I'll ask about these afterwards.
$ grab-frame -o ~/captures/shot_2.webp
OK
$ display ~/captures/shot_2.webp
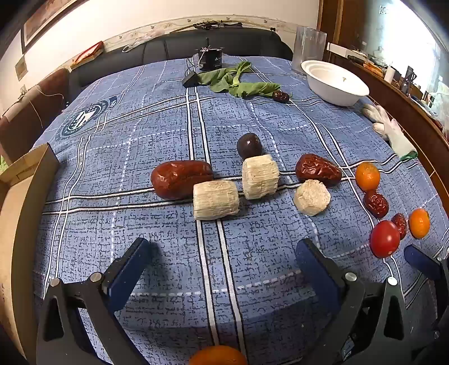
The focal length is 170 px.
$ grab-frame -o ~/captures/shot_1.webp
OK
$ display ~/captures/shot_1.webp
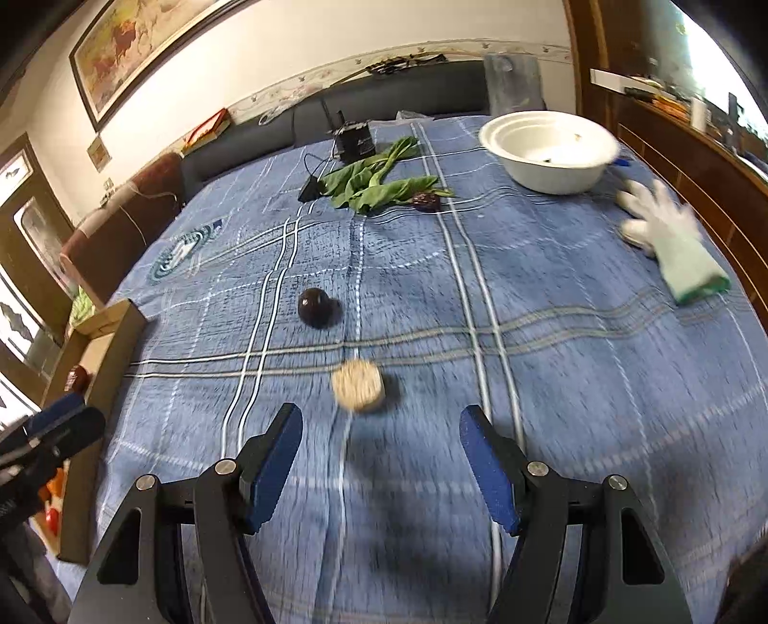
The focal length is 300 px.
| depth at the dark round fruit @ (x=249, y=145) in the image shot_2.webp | 147 mm |
